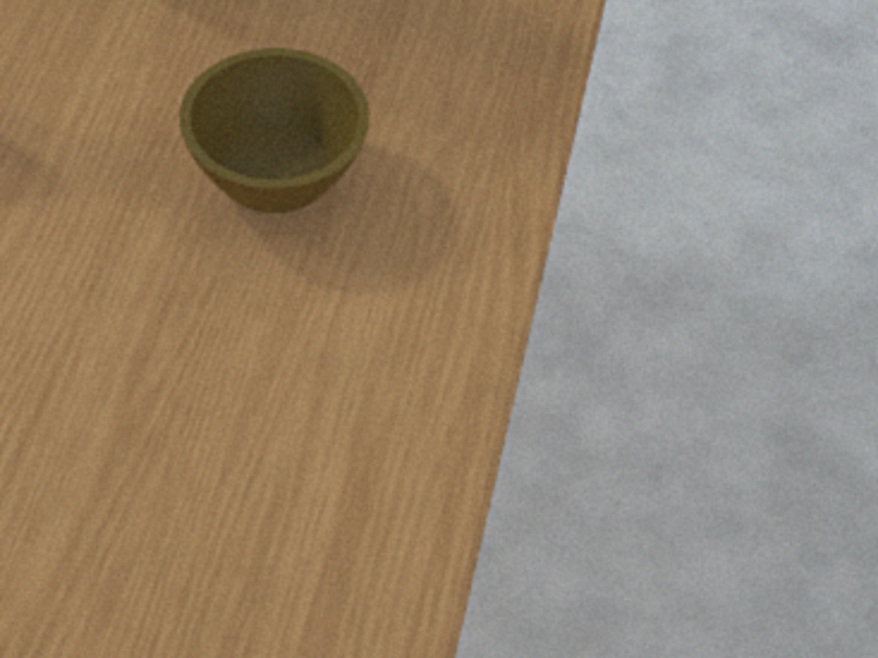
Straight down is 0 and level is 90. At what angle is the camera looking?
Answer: 36°
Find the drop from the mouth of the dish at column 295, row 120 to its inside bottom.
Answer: 2 cm
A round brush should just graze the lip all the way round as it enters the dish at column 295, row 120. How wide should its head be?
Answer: 5 cm
